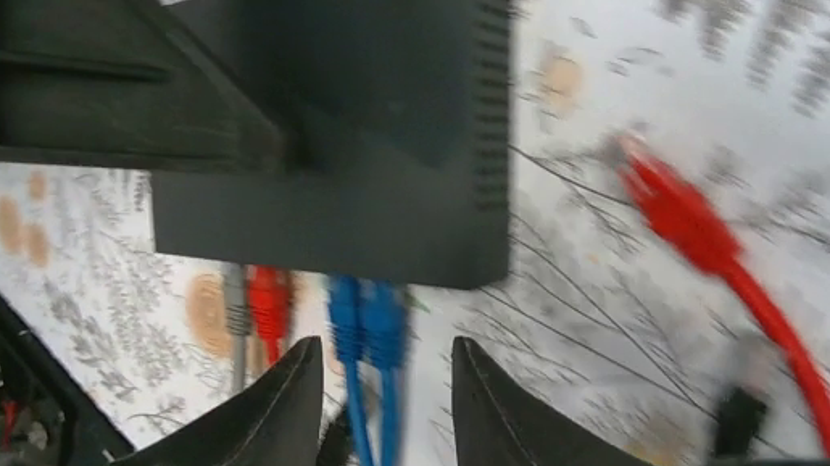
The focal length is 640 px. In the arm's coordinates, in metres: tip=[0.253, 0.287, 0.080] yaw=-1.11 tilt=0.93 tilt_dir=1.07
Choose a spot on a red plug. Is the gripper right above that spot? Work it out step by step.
Red plug: pixel (268, 281)
Spot straight below the gripper: (515, 306)
Gap right in the image ≈ -0.101 m
Gap up in the image ≈ 0.000 m
Image right, in the arm's axes = (cos(yaw), sin(yaw)) = (cos(-1.11), sin(-1.11)) = (0.445, -0.896)
Image up, in the arm's axes = (-sin(yaw), cos(yaw)) = (0.896, 0.445)
Move = gap right × image right + gap up × image up = -0.101 × (0.445, -0.896) + 0.000 × (0.896, 0.445) = (-0.045, 0.090) m
Target = tip + move = (0.253, 0.287) + (-0.045, 0.090) = (0.208, 0.377) m
Distance to move = √((-0.045)² + 0.090²) = 0.101 m
Lined up (within 0.02 m)? 0.101 ≥ 0.02, so no
